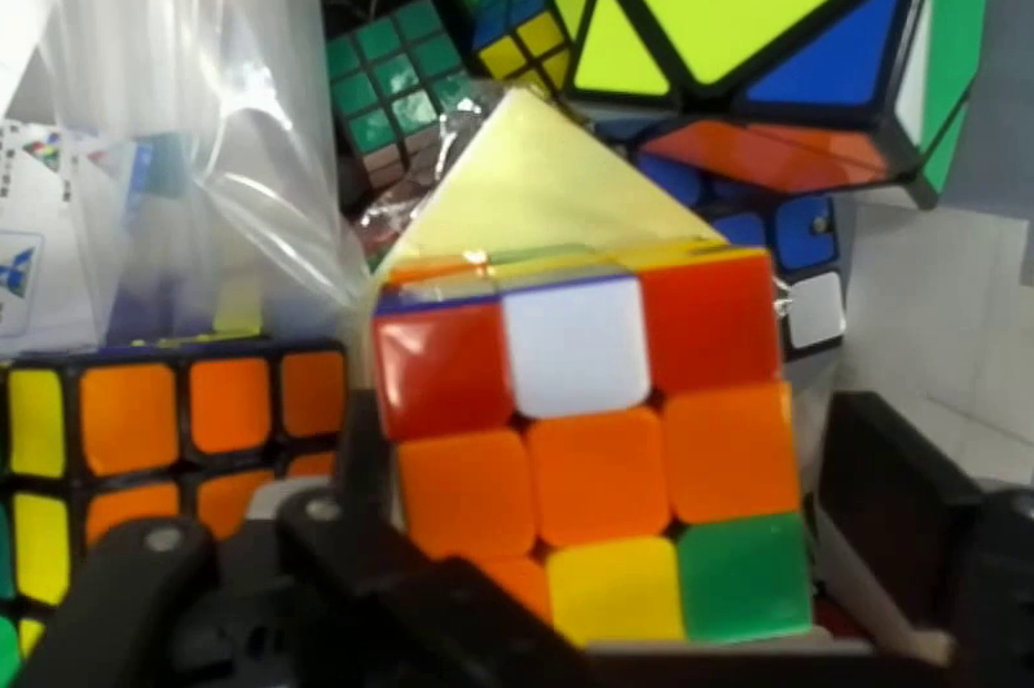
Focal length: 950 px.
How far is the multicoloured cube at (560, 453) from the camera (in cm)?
12.7
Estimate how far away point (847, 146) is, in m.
0.153
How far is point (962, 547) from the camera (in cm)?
12.6
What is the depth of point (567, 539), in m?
0.129
